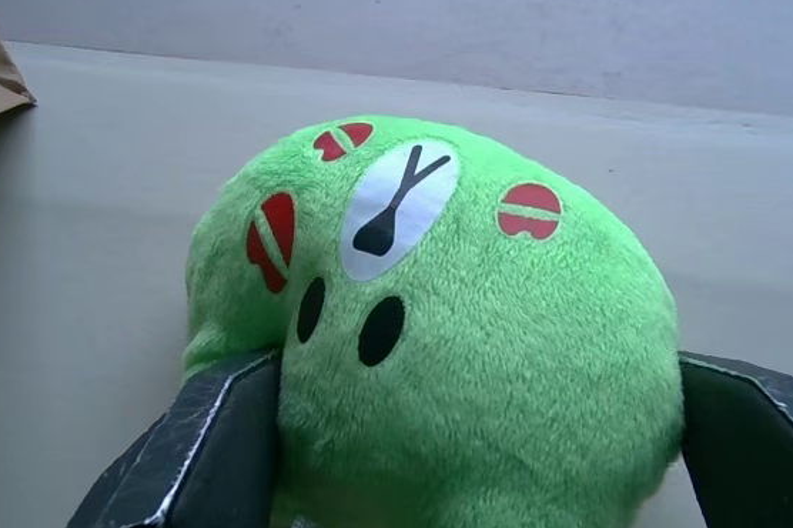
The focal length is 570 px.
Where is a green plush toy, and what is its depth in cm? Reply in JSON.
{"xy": [452, 331], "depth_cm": 7.7}
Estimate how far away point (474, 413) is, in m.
0.073
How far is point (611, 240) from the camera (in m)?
0.090
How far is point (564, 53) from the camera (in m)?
0.144
